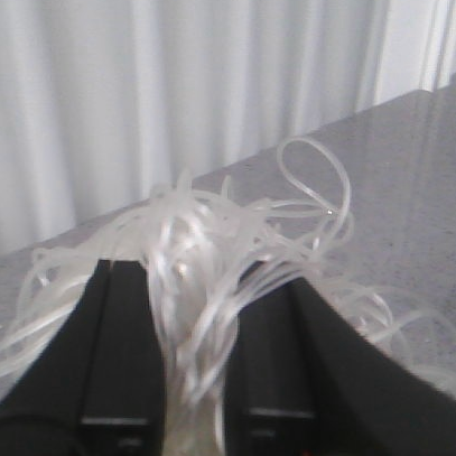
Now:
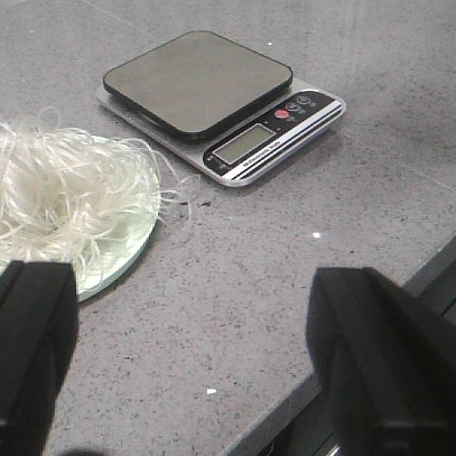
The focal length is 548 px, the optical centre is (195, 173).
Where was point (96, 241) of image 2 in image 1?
out of view
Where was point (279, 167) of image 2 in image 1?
out of view
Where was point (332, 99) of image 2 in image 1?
out of view
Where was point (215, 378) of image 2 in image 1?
out of view
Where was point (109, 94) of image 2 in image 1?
out of view
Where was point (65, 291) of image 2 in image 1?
on the gripper
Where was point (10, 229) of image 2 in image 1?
out of view
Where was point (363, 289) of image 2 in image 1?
on the gripper
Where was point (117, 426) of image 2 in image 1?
out of view
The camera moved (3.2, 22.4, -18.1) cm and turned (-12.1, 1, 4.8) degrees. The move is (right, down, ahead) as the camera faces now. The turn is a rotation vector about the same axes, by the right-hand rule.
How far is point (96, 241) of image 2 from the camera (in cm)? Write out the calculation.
Match in image 1: out of view, so can't triangulate
Depth ~ 37.9 cm
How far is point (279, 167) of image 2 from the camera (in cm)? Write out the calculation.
Match in image 1: out of view, so can't triangulate
Depth ~ 45.5 cm
